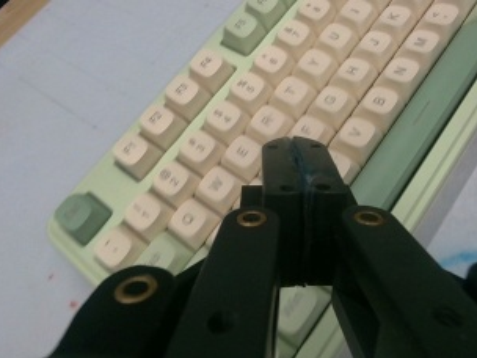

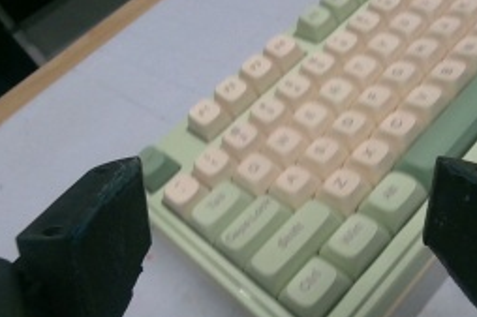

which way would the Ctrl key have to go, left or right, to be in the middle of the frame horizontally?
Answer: left
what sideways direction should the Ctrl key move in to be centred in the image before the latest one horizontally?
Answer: right
